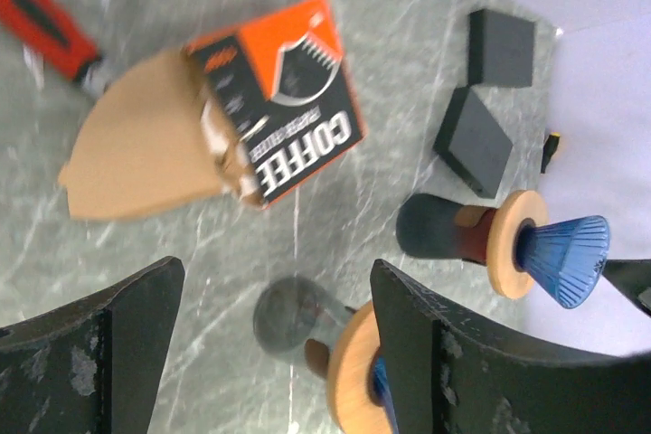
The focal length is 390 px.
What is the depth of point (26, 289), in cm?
27.7
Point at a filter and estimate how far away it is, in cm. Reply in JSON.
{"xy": [561, 249], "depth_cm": 37.2}
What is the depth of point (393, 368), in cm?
11.4
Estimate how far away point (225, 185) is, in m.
0.351
